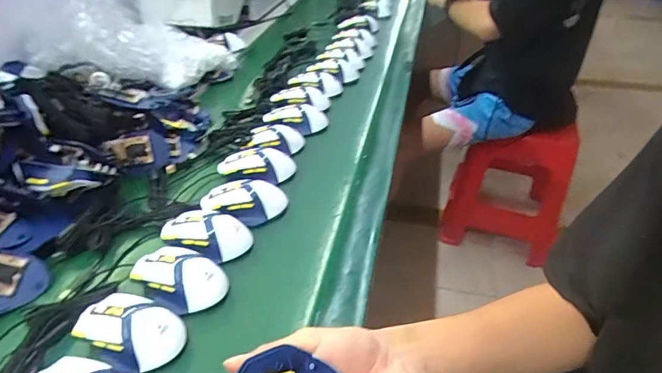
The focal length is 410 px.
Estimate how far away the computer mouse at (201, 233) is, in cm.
55.3
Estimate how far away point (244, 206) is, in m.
0.579
